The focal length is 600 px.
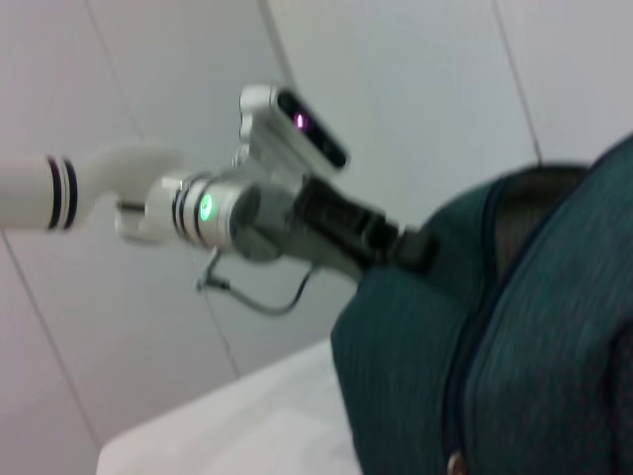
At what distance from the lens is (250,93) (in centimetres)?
43.3

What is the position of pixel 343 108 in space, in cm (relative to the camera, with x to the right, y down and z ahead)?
(3.5, -22.2, 101.7)

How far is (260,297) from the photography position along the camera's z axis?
1326 millimetres

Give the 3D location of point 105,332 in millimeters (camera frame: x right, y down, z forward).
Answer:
(-470, 200, 1303)

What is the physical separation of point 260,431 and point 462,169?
409 millimetres

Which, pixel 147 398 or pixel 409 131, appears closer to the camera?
pixel 409 131

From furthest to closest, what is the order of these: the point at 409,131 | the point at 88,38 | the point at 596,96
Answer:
1. the point at 88,38
2. the point at 409,131
3. the point at 596,96

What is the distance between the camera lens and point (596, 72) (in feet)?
1.746

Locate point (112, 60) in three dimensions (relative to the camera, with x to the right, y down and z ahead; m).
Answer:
(-0.418, -0.354, 1.197)

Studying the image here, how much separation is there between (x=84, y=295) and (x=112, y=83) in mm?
443

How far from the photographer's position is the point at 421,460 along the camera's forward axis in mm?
215

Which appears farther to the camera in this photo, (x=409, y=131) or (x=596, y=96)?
(x=409, y=131)

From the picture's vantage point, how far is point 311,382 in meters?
0.670

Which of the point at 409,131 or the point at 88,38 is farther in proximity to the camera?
the point at 88,38

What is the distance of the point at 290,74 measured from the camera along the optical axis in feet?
3.896

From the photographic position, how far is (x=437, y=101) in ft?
2.496

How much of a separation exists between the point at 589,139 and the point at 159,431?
0.541 meters

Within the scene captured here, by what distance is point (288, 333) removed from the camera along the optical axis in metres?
1.365

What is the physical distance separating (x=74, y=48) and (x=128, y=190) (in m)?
0.853

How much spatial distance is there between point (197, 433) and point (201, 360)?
0.739 m

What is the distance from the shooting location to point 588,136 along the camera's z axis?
1.865ft

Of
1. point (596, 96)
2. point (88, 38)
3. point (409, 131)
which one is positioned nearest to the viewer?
point (596, 96)

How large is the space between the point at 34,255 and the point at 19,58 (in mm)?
391
